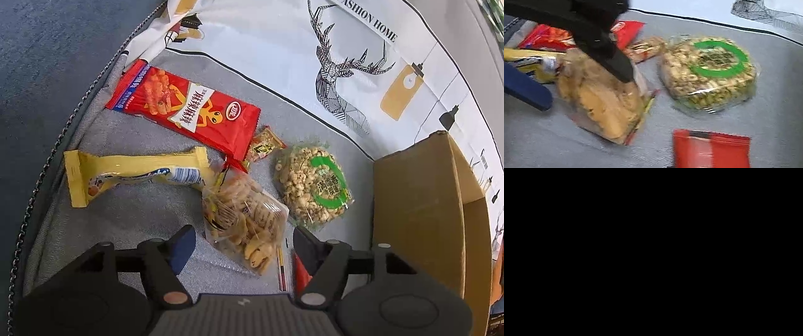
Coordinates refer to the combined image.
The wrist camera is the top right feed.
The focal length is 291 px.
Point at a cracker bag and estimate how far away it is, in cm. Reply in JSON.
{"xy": [606, 107], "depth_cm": 18.9}
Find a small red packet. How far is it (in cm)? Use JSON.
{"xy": [714, 161], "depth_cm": 15.1}
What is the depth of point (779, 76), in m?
0.274
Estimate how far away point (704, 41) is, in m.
0.270
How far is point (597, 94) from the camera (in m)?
0.187
